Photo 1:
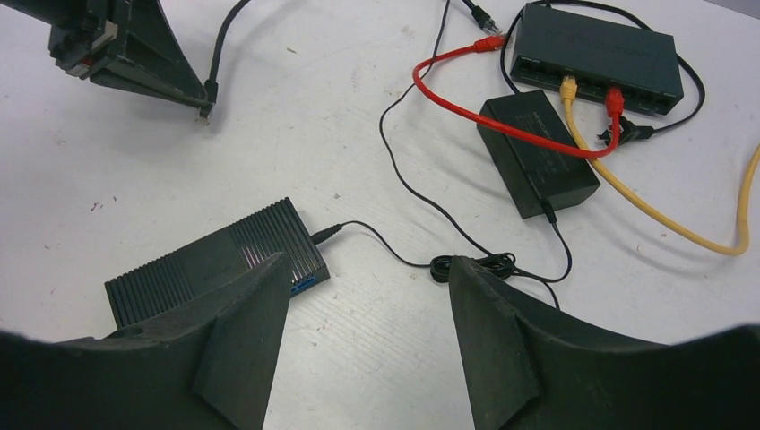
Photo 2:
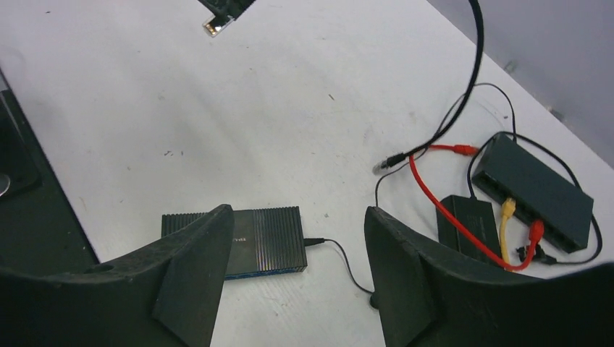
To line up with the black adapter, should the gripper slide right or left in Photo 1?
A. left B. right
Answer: B
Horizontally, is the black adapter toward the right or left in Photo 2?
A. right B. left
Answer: A
